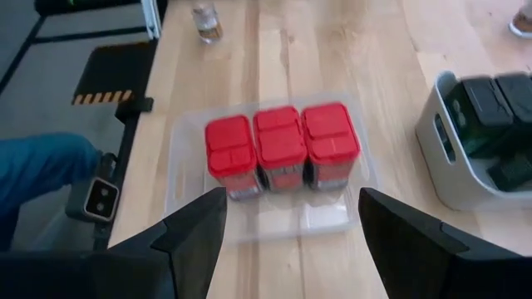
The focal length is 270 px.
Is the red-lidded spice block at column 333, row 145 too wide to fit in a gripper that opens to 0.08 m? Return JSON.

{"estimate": false}

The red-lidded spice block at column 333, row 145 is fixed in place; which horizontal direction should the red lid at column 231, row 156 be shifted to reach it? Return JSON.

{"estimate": "right"}

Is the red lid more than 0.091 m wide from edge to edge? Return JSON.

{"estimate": false}

